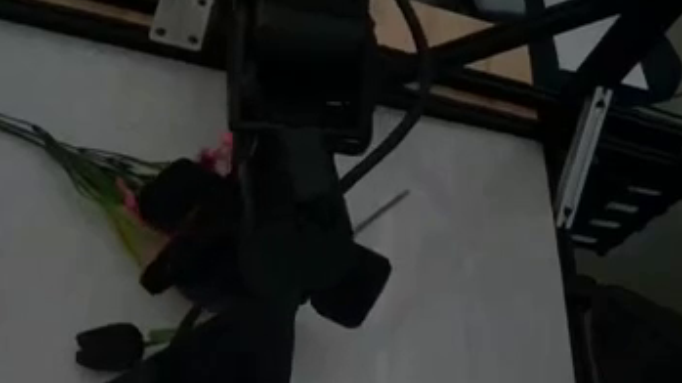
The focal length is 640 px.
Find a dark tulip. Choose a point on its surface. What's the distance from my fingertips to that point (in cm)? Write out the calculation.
Where the fingertips would meet: at (452, 319), depth ~ 11.0 cm
Dark tulip: at (112, 342), depth ~ 45.0 cm
Forward = object depth - fingertip depth = 45.0 - 11.0 = 34.0 cm
Right of the fingertips ~ -21.1 cm
Down from the fingertips ~ 7.6 cm
Total distance = sqrt(forward**2 + right**2 + down**2) = sqrt(34.0**2 + (-21.1)**2 + 7.6**2) = 40.7 cm
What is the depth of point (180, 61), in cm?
63.0
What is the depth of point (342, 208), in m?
0.34
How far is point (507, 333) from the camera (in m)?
0.58
